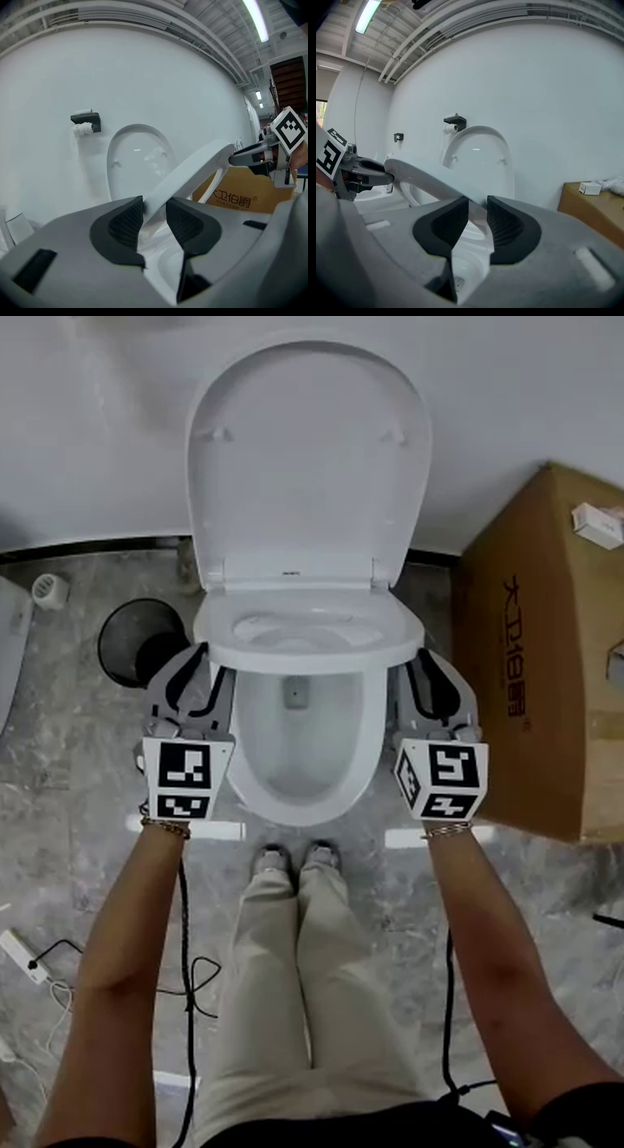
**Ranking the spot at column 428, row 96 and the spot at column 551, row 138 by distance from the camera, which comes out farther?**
spot at column 428, row 96

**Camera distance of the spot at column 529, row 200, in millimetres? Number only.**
505

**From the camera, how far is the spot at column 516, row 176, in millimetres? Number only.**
546

